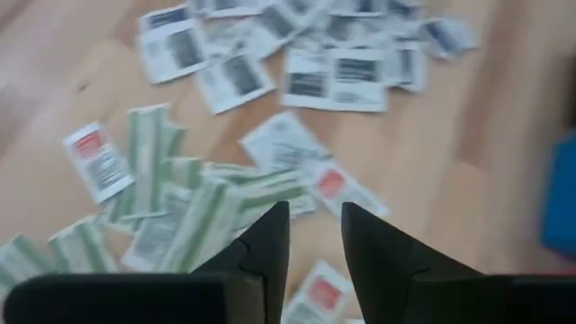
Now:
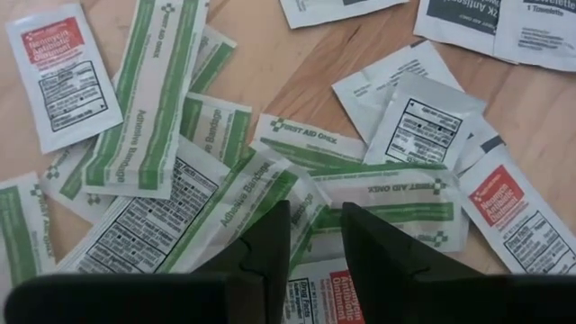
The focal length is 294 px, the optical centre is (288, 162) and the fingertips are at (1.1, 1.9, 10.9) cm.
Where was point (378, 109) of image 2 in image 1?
[263, 150]
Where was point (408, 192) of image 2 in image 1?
[283, 187]
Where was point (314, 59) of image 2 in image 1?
[228, 129]
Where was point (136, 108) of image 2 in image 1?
[140, 172]
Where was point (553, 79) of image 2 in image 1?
[357, 116]
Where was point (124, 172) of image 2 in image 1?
[141, 206]
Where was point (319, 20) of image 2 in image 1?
[228, 107]
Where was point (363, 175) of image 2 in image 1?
[261, 181]
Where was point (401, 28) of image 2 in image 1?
[274, 103]
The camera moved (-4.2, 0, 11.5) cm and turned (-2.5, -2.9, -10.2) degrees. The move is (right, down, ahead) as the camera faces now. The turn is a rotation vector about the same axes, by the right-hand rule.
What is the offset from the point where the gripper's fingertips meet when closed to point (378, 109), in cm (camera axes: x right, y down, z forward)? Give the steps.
In image 1: (263, 150)
Lens distortion: small
Corrected for the turn = (263, 150) rotated by (2.5, 2.9, 10.2) degrees = (281, 134)
Parallax in x = 281 − 378 = -97 px
Pixels from centre = 281 − 288 = -7 px
Depth = (focal length × move right − pixels from centre × move ahead) / parallax = (294 × (-4.2) − (-7) × 11.5) / (-97) = (-1234.8 − (-80.5)) / (-97) = -1154.3 / (-97) = 11.9 cm
Right of the camera = (x − centre x) × depth / focal length = (378 − 288) × 11.9 / 294 = 3.6 cm
Down from the camera = (y − centre y) × depth / focal length = (109 − 162) × 11.9 / 294 = -2.1 cm
Offset = (right, down, depth) − fingertips = (3.6, -2.1, 11.9) − (1.1, 1.9, 10.9) = (2.5, -4.0, 1.0) cm
If I closed now, would that point be between the fingertips? no
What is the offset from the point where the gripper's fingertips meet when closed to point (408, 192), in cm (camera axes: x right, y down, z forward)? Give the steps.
In image 1: (283, 187)
Lens distortion: small
Corrected for the turn = (283, 187) rotated by (2.5, 2.9, 10.2) degrees = (295, 174)
Parallax in x = 295 − 408 = -113 px
Pixels from centre = 295 − 288 = 7 px
Depth = (focal length × move right − pixels from centre × move ahead) / parallax = (294 × (-4.2) − 7 × 11.5) / (-113) = (-1234.8 − 80.5) / (-113) = -1315.3 / (-113) = 11.6 cm
Right of the camera = (x − centre x) × depth / focal length = (408 − 288) × 11.6 / 294 = 4.7 cm
Down from the camera = (y − centre y) × depth / focal length = (192 − 162) × 11.6 / 294 = 1.2 cm
Offset = (right, down, depth) − fingertips = (4.7, 1.2, 11.6) − (1.1, 1.9, 10.9) = (3.6, -0.7, 0.7) cm
If I closed now, would that point be between the fingertips? maybe
